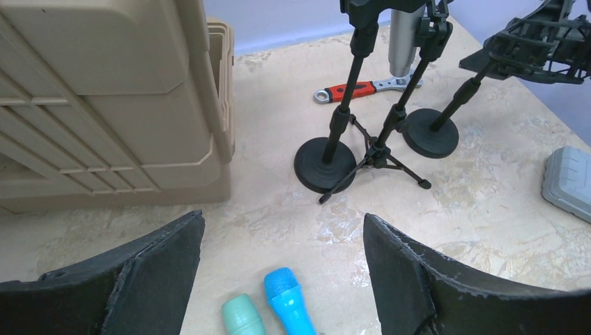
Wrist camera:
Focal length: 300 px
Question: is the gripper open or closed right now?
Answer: the gripper is open.

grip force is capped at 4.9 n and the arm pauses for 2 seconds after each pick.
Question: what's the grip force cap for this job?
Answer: the grip force is capped at 4.9 n.

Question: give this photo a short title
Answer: gripper view of stands and a wrench

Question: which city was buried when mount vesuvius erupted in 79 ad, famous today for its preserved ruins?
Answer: that was pompeii.

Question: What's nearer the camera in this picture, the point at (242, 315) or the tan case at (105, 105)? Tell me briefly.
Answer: Should be the tan case.

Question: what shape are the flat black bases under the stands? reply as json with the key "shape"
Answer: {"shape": "round"}

